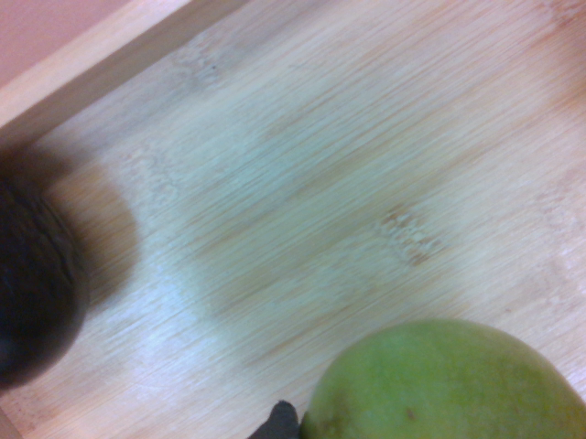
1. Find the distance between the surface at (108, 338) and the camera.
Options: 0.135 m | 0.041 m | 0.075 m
0.135 m
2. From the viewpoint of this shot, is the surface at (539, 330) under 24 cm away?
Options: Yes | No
Yes
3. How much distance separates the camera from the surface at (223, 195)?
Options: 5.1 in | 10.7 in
5.1 in
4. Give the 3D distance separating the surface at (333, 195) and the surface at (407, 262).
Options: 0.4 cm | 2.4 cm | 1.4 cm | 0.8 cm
2.4 cm
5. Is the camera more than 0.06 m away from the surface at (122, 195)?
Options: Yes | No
Yes
